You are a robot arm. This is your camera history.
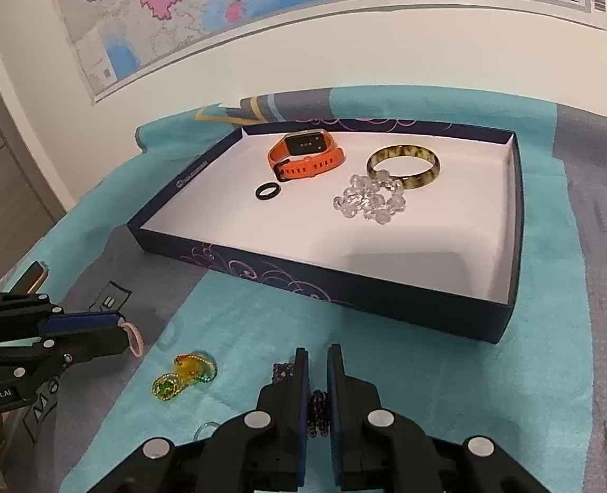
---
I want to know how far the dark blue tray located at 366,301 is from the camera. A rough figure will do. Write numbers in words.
Sixteen centimetres
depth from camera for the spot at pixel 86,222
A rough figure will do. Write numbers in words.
Thirty-nine centimetres
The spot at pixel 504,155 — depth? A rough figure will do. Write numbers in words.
Twenty-three centimetres
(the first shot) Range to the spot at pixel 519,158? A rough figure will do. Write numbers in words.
Nineteen centimetres
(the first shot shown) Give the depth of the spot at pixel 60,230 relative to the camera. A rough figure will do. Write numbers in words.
Forty centimetres
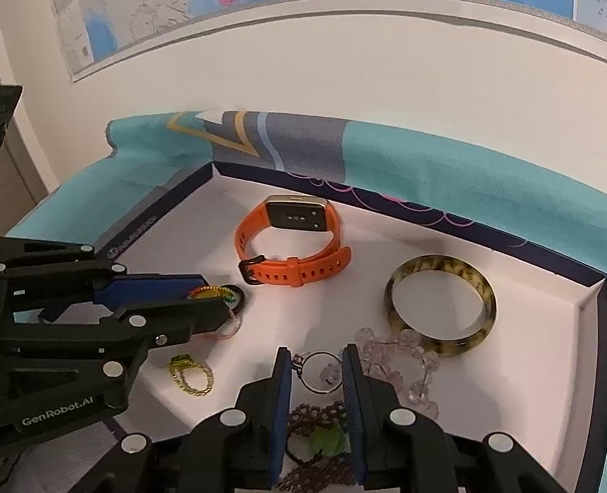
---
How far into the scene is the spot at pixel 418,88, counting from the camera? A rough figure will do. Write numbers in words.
Twenty-one centimetres
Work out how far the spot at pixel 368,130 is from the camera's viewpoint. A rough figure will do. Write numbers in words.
Twenty-four centimetres
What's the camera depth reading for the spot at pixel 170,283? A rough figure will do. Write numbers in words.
Fifteen centimetres
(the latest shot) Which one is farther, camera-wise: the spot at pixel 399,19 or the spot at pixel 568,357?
The spot at pixel 399,19
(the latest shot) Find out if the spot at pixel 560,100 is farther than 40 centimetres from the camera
Nope
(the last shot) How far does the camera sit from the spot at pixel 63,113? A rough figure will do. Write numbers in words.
Sixty-two centimetres
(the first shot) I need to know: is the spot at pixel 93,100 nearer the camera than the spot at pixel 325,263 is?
Nope
